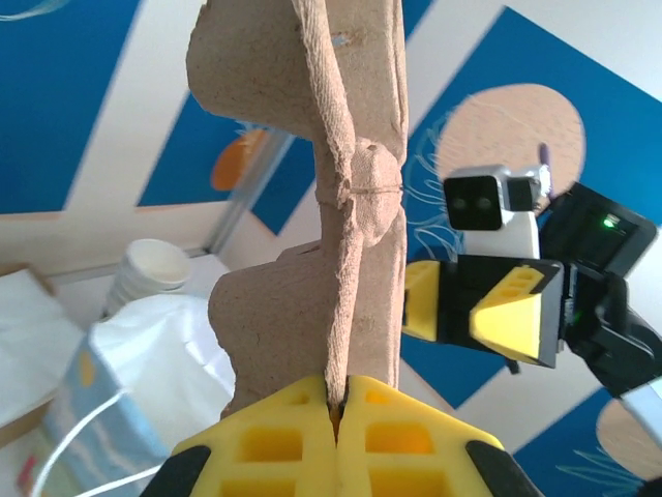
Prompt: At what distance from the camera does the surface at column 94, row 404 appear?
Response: 32 cm

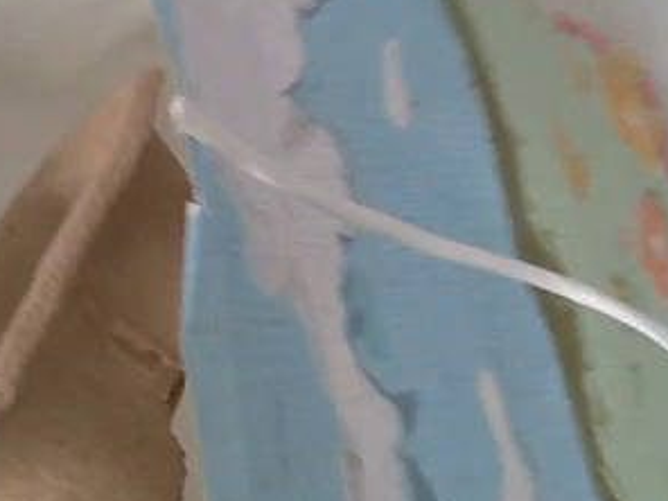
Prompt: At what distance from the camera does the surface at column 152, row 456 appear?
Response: 14 cm

